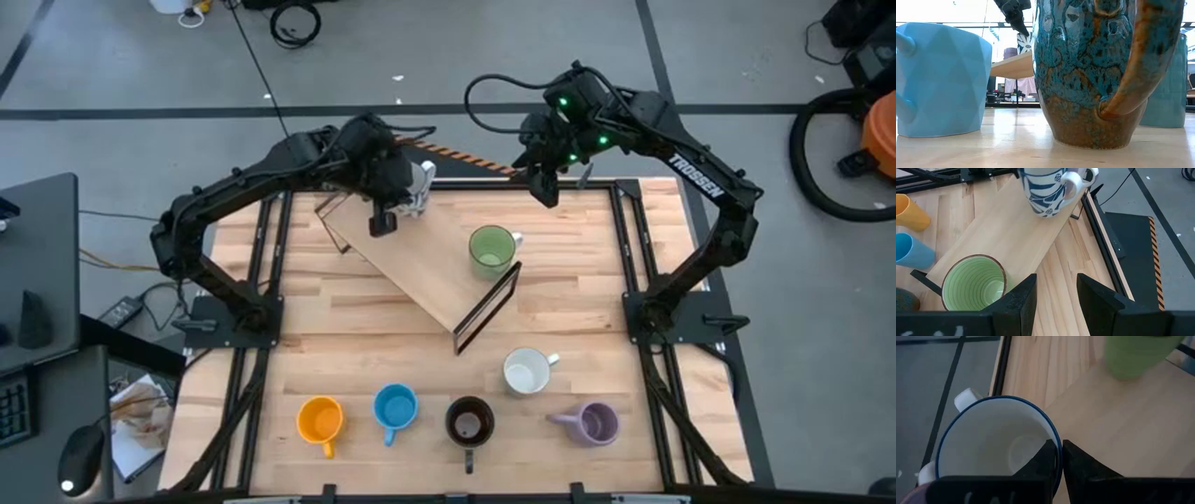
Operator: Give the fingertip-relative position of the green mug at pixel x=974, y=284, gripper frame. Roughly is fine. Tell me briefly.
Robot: 13 cm left, 8 cm down and 13 cm forward to get there.
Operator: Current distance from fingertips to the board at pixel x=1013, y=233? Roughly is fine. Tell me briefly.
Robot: Looks like 26 cm.
